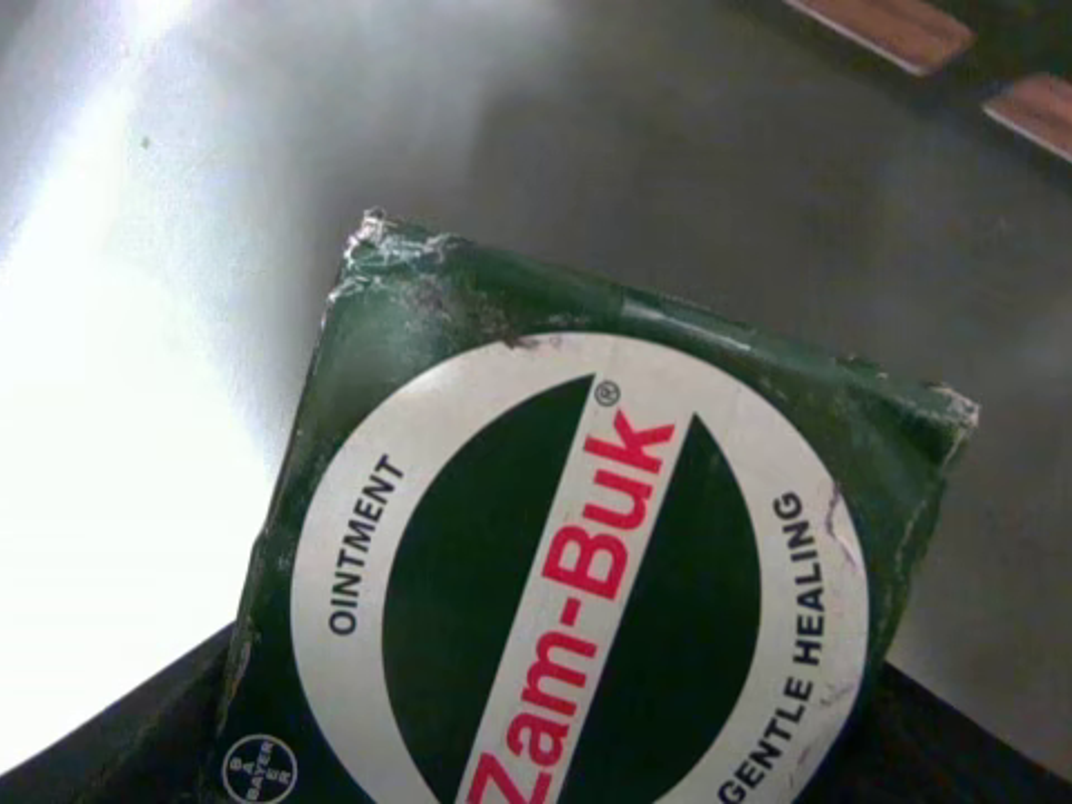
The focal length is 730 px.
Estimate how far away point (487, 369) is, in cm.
7.1
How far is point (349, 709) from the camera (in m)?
0.072
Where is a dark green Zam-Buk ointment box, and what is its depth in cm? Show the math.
Pixel: (595, 537)
Opposite edges: (276, 500), (868, 680)
Apparent size = sqrt((868 - 276)^2 + (680 - 500)^2) = 619 px
True size: about 6.1 cm
Depth = focal length * true size / apparent size = 730 * 6.1 / 619 = 7.2 cm
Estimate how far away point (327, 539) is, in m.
0.072
